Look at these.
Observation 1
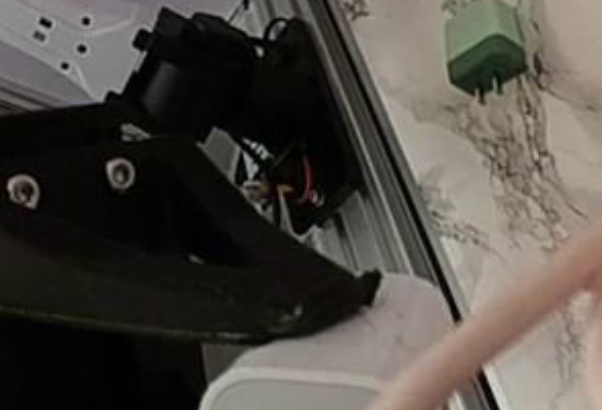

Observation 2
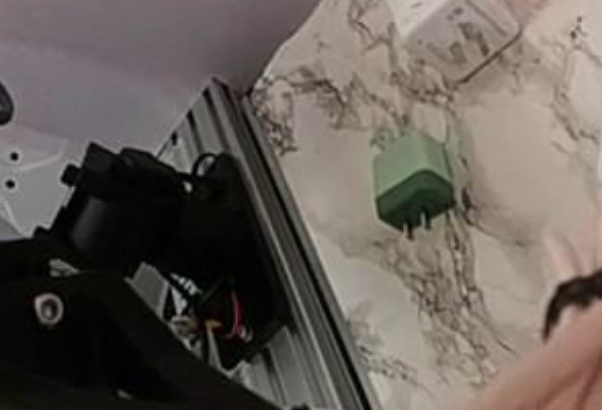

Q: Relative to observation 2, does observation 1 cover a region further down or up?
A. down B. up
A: A
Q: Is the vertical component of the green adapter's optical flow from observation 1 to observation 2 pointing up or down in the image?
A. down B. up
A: A
